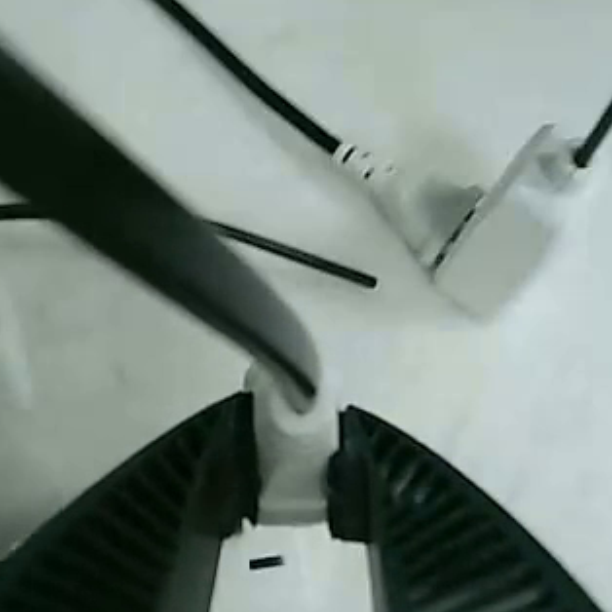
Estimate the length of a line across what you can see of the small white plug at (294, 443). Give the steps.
Actual size ≈ 1.2 cm
Edges: (257, 447), (336, 440)
Size in pixels = √((336 − 257)² + (447 − 440)²) = 79 px
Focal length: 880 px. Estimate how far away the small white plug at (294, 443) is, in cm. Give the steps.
Distance from the camera = focal length × actual size ÷ size in pixels = 880 × 1.2 ÷ 79 = 13.4 cm
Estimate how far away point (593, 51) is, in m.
0.28
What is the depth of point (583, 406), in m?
0.23
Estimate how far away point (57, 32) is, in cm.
24.9
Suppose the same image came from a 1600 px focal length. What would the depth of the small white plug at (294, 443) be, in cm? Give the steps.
Distance from the camera = focal length × actual size ÷ size in pixels = 1600 × 1.2 ÷ 79 = 24.3 cm
